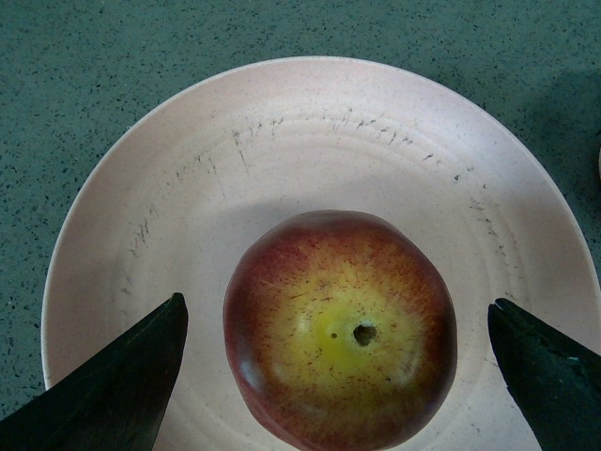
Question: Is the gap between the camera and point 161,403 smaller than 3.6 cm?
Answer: no

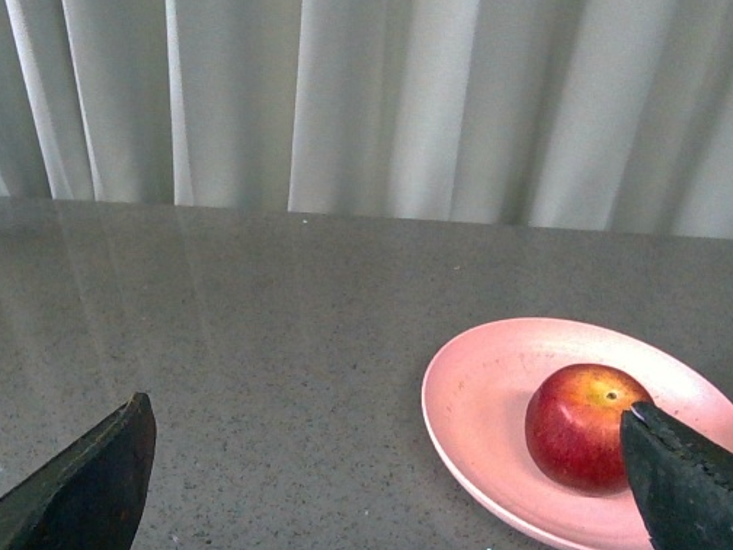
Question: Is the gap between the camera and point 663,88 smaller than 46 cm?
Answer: no

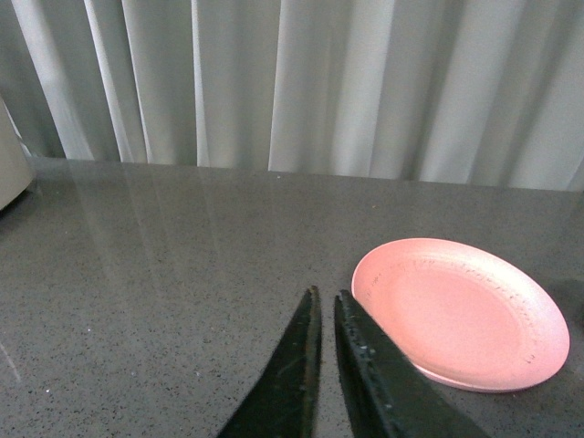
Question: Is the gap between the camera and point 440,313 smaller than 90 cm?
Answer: yes

